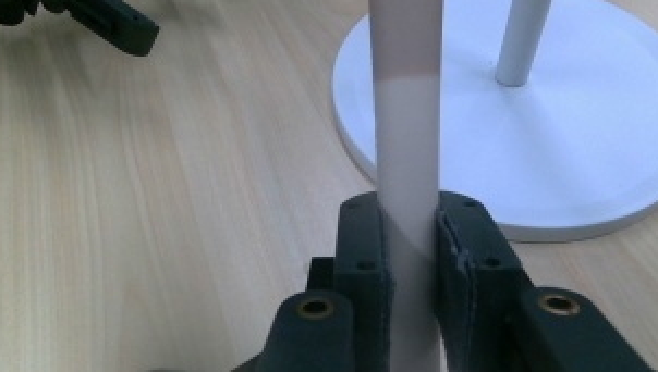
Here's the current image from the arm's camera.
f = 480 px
[request] For this photo, is the point at (64,362) or the point at (29,207) closer to the camera?
[reply] point at (64,362)
[request] What's the distance to the point at (64,62) from the camera position? In metres, please.
[reply] 0.33
[request] Range to the point at (205,101)? In metres, please.
[reply] 0.30
